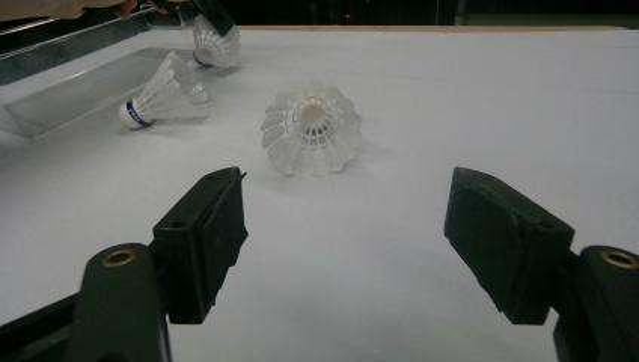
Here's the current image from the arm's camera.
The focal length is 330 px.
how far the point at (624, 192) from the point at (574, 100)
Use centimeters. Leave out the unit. 11.4
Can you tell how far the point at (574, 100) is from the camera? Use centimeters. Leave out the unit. 26.1
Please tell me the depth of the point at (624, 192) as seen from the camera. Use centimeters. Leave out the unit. 18.0
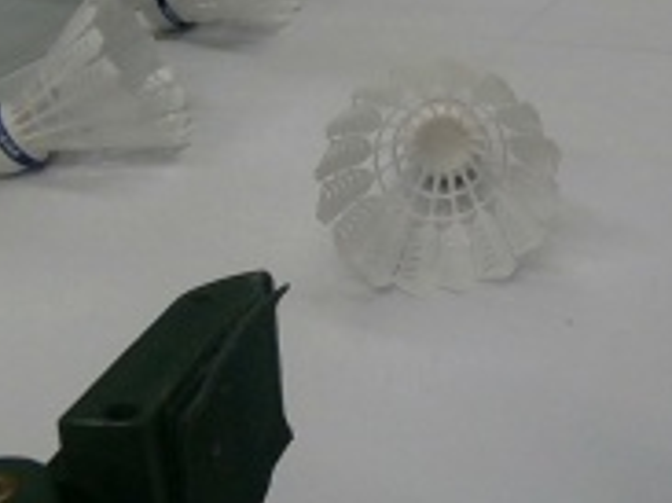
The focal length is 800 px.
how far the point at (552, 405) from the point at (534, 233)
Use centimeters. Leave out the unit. 5.4
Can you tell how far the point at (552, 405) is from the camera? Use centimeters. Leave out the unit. 17.6
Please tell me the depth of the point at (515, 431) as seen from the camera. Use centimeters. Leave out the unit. 17.2
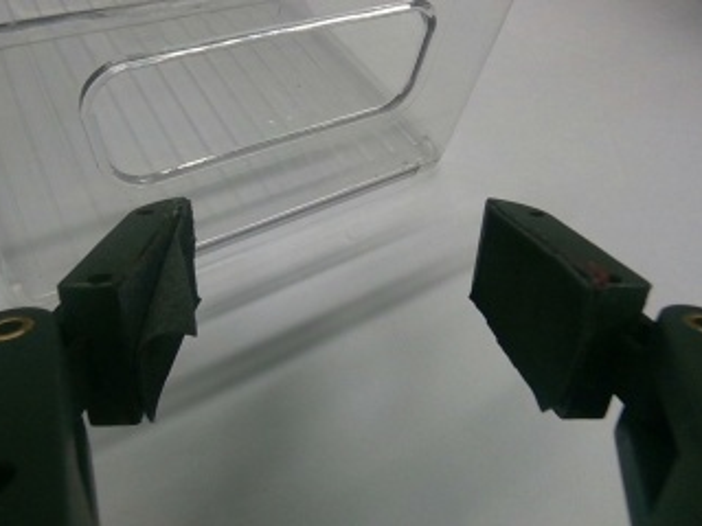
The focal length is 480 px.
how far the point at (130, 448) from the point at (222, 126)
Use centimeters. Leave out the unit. 11.5
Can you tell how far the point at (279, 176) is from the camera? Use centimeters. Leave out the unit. 16.5
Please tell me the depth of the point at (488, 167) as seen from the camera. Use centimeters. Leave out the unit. 18.9
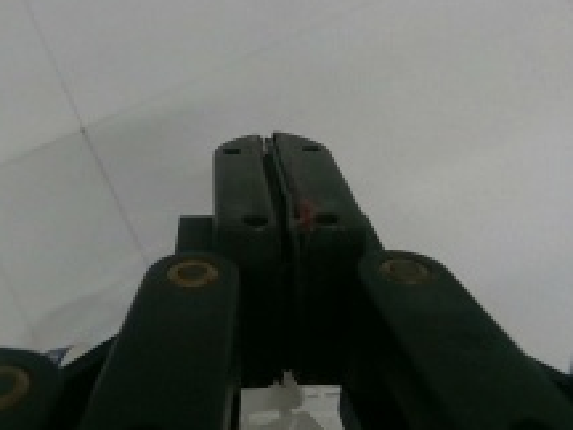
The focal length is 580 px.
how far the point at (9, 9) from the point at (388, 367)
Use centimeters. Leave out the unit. 11.6
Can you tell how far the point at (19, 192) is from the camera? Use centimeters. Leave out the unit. 12.7
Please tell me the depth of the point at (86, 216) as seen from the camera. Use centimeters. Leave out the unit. 13.0
